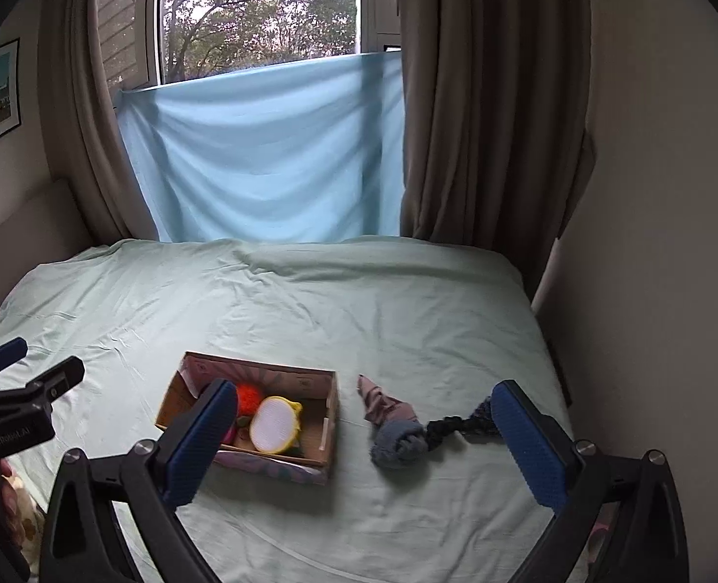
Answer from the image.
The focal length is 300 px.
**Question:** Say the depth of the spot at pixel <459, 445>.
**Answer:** 451 millimeters

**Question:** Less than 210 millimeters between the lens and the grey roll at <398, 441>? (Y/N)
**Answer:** N

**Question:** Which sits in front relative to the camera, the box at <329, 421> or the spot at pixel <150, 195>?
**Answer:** The box at <329, 421>

